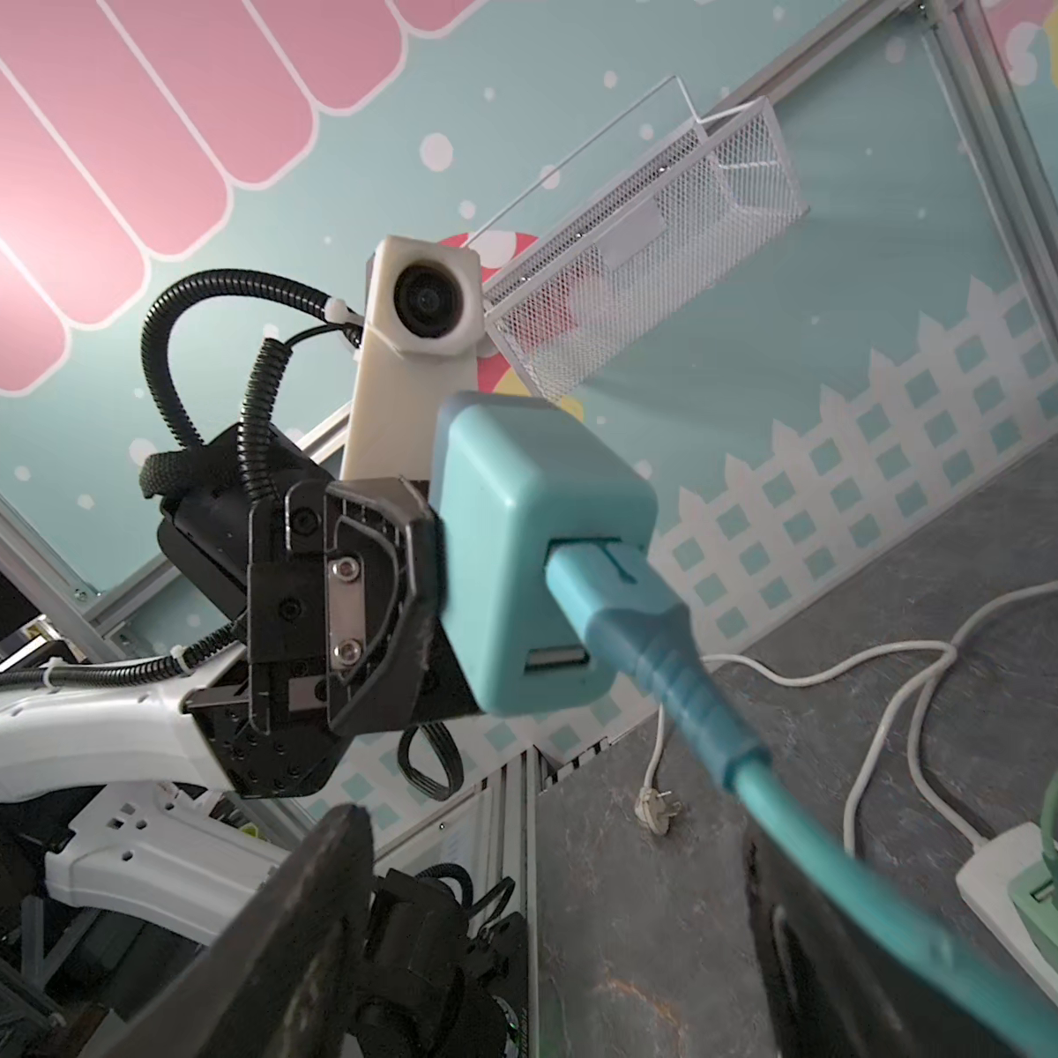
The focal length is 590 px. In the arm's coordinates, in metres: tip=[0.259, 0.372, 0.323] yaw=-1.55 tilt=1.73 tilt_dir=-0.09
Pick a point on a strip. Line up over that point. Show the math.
Strip: at (989, 881)
Going straight down, the gripper lands: below the image
Error right in the image ≈ 0.085 m
Error up in the image ≈ 0.166 m
Image right, in the arm's axes = (cos(yaw), sin(yaw)) = (cos(-1.55), sin(-1.55)) = (0.021, -1.000)
Image up, in the arm's axes = (-sin(yaw), cos(yaw)) = (1.000, 0.021)
Move = error right × image right + error up × image up = 0.085 × (0.021, -1.000) + 0.166 × (1.000, 0.021) = (0.168, -0.082) m
Goal = tip + move = (0.259, 0.372) + (0.168, -0.082) = (0.427, 0.290) m
Length of the move = √(0.168² + (-0.082)²) = 0.187 m
Lined up already (within 0.02 m)? 0.187 ≥ 0.02, so no
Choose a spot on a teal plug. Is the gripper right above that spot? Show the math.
Teal plug: at (537, 548)
Going straight down, the gripper lands: below the image
Error right in the image ≈ 0.023 m
Error up in the image ≈ 0.004 m
Image right, in the arm's axes = (cos(yaw), sin(yaw)) = (cos(-1.55), sin(-1.55)) = (0.021, -1.000)
Image up, in the arm's axes = (-sin(yaw), cos(yaw)) = (1.000, 0.021)
Move = error right × image right + error up × image up = 0.023 × (0.021, -1.000) + 0.004 × (1.000, 0.021) = (0.004, -0.023) m
Goal = tip + move = (0.259, 0.372) + (0.004, -0.023) = (0.263, 0.349) m
Length of the move = √(0.004² + (-0.023)²) = 0.023 m
Lined up (within 0.02 m)? 0.023 ≥ 0.02, so no
